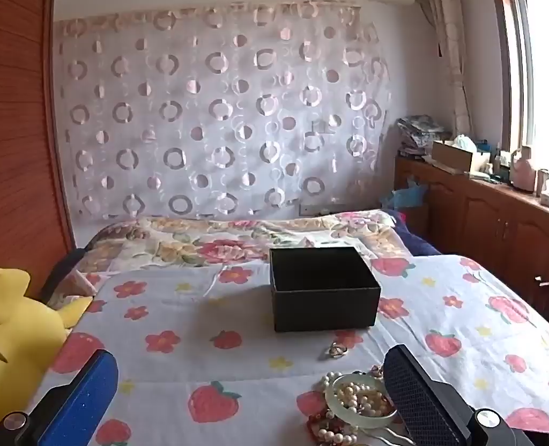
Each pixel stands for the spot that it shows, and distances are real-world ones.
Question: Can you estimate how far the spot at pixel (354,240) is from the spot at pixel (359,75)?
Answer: 137.7 centimeters

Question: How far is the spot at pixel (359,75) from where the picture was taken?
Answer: 212.1 centimeters

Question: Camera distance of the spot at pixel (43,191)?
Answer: 102.0 centimeters

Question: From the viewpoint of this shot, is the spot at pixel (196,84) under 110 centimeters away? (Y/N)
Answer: N

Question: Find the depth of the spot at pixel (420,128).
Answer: 214.3 centimeters

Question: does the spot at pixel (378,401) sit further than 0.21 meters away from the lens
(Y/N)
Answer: Y

